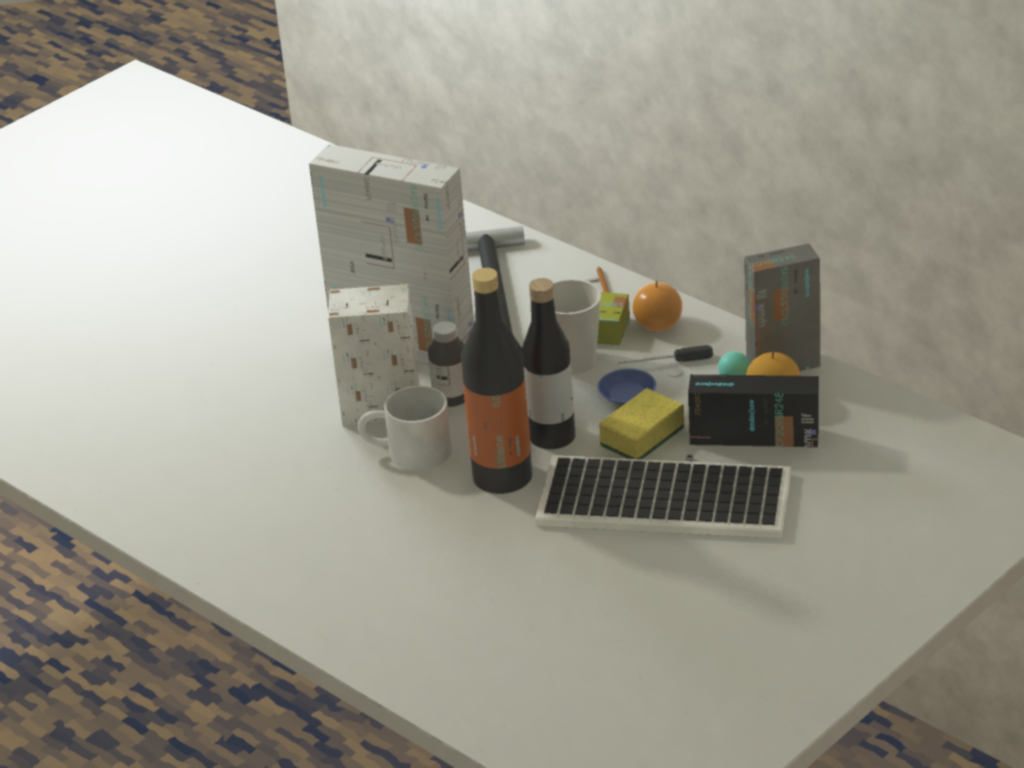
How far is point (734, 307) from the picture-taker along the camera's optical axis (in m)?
4.076

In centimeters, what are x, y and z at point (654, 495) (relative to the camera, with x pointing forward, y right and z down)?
(325.0, 17.5, 13.7)

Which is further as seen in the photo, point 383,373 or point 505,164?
point 505,164

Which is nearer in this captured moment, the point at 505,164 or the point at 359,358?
the point at 359,358

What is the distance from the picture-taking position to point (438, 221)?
11.125ft

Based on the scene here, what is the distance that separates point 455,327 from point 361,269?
169mm

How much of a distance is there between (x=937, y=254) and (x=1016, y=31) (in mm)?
402

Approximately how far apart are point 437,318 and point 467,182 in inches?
37.10

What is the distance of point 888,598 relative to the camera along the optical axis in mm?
3081

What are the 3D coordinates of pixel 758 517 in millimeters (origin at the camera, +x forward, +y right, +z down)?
(3195, 298, 161)

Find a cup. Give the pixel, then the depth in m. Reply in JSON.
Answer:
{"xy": [578, 320], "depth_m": 3.438}

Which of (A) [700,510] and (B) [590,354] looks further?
(B) [590,354]

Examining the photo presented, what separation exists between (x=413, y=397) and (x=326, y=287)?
0.253 m

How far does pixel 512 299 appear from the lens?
365.7 cm

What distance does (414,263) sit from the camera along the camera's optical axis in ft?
11.316

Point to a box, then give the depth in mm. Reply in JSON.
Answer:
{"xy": [753, 410], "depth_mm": 3308}

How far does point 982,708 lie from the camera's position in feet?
13.506

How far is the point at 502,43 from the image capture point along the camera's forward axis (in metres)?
4.163

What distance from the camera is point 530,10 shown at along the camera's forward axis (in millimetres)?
4079
